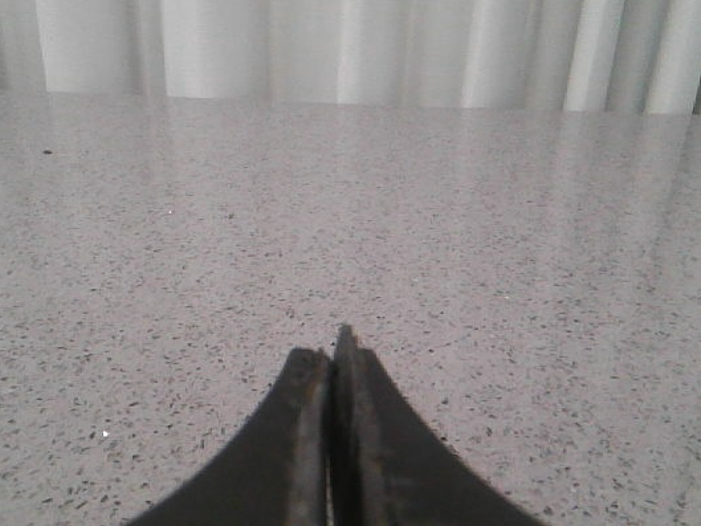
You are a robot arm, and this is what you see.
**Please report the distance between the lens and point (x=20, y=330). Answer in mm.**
approx. 273 millimeters

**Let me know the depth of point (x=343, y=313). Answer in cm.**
approx. 29.6 centimeters

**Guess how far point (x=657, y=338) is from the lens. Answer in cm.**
approx. 28.7 centimeters

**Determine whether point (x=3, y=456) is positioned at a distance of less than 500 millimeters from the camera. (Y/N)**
Y

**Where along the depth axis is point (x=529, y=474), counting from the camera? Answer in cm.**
approx. 21.1 centimeters

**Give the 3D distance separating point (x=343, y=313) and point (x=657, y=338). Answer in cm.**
approx. 13.6 centimeters

